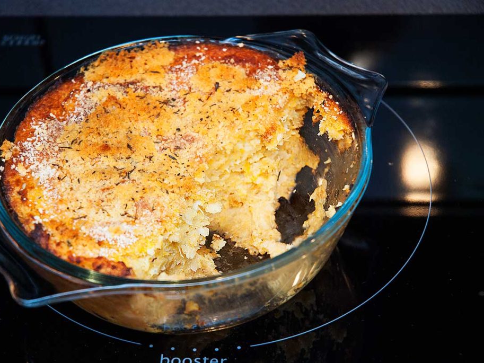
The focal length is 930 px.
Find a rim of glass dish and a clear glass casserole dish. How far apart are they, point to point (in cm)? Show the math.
Rim of glass dish: at (186, 282), depth ≈ 47.3 cm
Clear glass casserole dish: at (193, 293), depth ≈ 48.2 cm
Gap across the image ≈ 0.8 cm
Depth gap = 48.2 − 47.3 = 0.9 cm
Straight-line distance = √(gap across the image² + depth gap²) = √(0.8² + 0.9²) = 1.2 cm
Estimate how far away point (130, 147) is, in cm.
55.7
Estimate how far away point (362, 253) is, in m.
0.576
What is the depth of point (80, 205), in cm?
52.6
